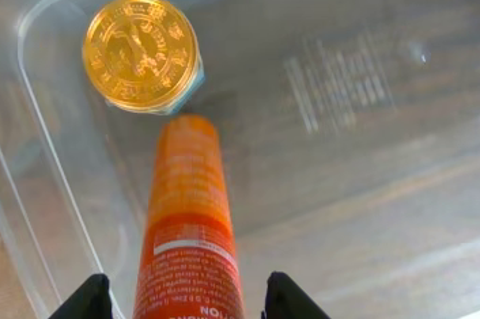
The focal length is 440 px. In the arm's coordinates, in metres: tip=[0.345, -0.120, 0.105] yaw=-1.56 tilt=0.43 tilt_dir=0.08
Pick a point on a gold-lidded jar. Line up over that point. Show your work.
Gold-lidded jar: pixel (142, 57)
Spot straight below the gripper: (188, 296)
Gap right in the picture ≈ -0.018 m
Gap up in the picture ≈ 0.060 m
Picture right, in the arm's axes = (cos(yaw), sin(yaw)) = (cos(-1.56), sin(-1.56)) = (0.011, -1.000)
Picture up, in the arm's axes = (-sin(yaw), cos(yaw)) = (1.000, 0.011)
Move = gap right * picture right + gap up * picture up = -0.018 * (0.011, -1.000) + 0.060 * (1.000, 0.011) = (0.060, 0.019) m
Target = tip + move = (0.345, -0.120) + (0.060, 0.019) = (0.405, -0.101) m
Length of the move = sqrt(0.060^2 + 0.019^2) = 0.063 m
Already lined up (within 0.02 m)? 0.063 >= 0.02, so no
